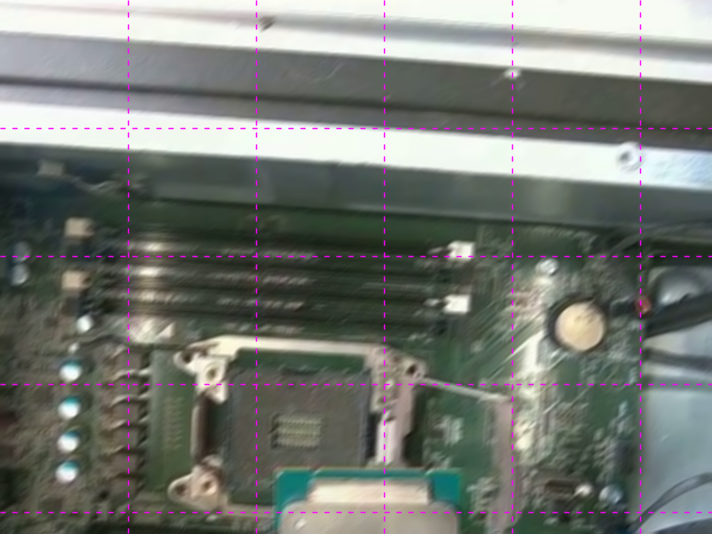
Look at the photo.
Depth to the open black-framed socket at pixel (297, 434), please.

Around 25.7 centimeters.

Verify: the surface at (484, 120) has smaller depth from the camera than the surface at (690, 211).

Yes.

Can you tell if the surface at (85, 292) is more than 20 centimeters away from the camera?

Yes.

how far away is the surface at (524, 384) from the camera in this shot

Around 26.6 centimeters.

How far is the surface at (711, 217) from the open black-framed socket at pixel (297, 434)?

Around 17.5 centimeters.

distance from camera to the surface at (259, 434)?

Around 25.6 centimeters.

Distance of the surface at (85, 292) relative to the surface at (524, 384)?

Around 18.4 centimeters.

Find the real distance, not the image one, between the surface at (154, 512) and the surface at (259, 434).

Around 5.7 centimeters.

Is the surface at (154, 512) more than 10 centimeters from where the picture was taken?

Yes.

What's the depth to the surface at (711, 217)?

Around 22.7 centimeters.

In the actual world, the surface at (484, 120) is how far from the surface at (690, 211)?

Around 13.7 centimeters.

